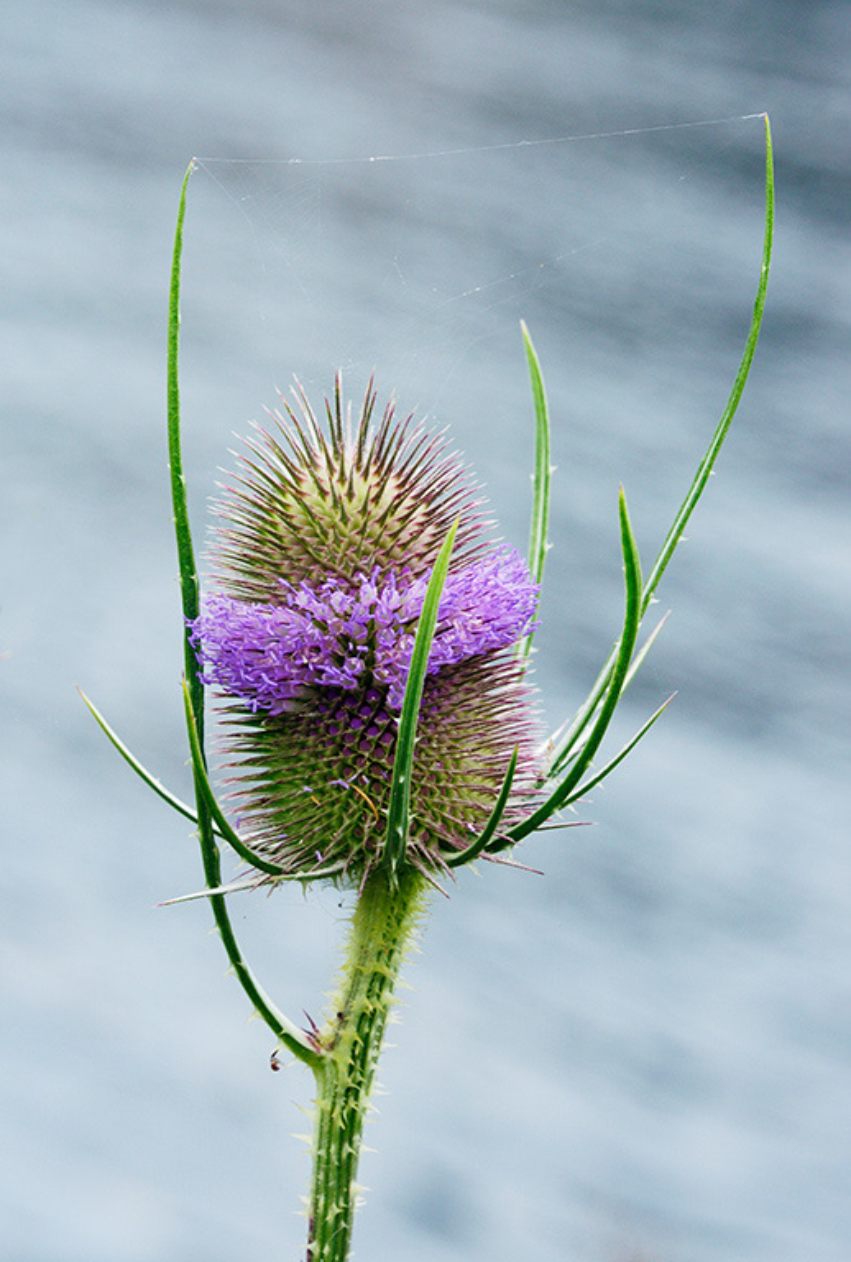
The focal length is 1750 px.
How long would the long narrow leaf seen at (193, 676) be if I held it up to a ruler? -> I'd guess 11.8 centimeters.
what depth is the long narrow leaf seen at (193, 676) at -> The camera is 22.4 centimeters from the long narrow leaf seen at (193, 676).
